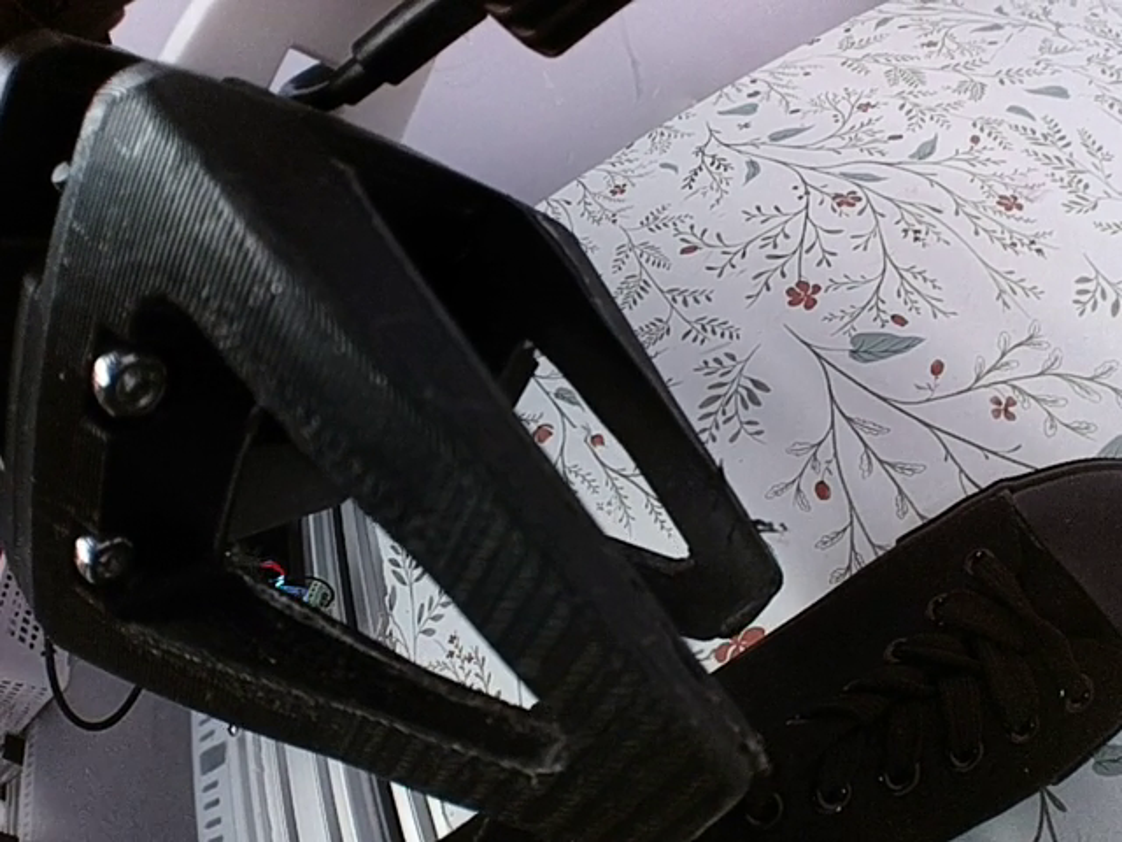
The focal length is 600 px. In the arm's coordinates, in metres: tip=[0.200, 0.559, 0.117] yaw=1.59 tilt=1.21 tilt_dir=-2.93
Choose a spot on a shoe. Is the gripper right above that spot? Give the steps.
Shoe: at (949, 685)
Spot straight below the gripper: (571, 724)
Error right in the image ≈ 0.069 m
Error up in the image ≈ 0.002 m
Image right, in the arm's axes = (cos(yaw), sin(yaw)) = (cos(1.59), sin(1.59)) = (-0.019, 1.000)
Image up, in the arm's axes = (-sin(yaw), cos(yaw)) = (-1.000, -0.019)
Move = error right × image right + error up × image up = 0.069 × (-0.019, 1.000) + 0.002 × (-1.000, -0.019) = (-0.003, 0.069) m
Target = tip + move = (0.200, 0.559) + (-0.003, 0.069) = (0.197, 0.628) m
Distance to move = √((-0.003)² + 0.069²) = 0.069 m
Lined up (within 0.02 m)? 0.069 ≥ 0.02, so no
